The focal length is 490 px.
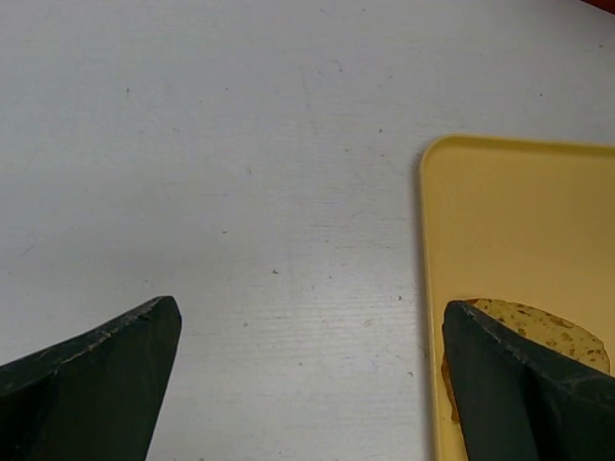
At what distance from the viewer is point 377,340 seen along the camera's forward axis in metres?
0.345

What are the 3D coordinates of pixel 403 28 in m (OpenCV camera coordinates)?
(0.085, -0.178, 0.432)

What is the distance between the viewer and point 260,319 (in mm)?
341

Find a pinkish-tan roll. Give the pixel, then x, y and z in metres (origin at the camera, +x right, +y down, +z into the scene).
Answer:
[545, 328], at (0.170, 0.070, 0.335)

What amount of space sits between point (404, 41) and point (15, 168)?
327 millimetres

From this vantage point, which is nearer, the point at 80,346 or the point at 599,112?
the point at 80,346

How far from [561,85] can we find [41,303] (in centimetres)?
46.1

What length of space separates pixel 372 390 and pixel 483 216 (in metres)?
0.164

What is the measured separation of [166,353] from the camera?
13.9cm

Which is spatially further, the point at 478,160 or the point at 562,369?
the point at 478,160

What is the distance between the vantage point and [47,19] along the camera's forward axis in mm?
394

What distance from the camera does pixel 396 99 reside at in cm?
40.9

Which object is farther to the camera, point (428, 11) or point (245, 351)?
point (428, 11)

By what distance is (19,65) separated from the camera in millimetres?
379

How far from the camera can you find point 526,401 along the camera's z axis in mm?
86

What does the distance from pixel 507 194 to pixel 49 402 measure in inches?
14.88

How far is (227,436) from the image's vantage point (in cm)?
31.5

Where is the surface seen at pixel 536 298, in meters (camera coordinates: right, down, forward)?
(0.179, 0.053, 0.367)

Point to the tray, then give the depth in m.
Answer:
(557, 215), 0.391 m
